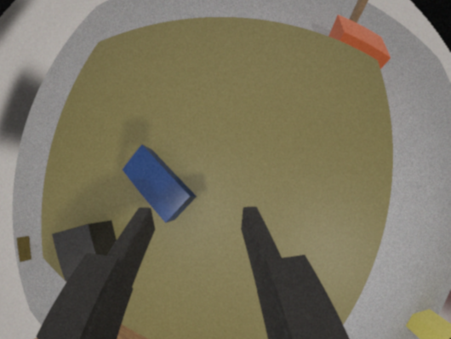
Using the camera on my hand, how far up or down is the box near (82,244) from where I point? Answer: down: 3.4 in
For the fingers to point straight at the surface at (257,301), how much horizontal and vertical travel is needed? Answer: right: 3.2 in / down: 6.5 in
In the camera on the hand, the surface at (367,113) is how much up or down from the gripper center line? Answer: up: 4.8 in
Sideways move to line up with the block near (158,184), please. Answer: left: 2.2 in
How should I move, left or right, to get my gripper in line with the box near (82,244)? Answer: left
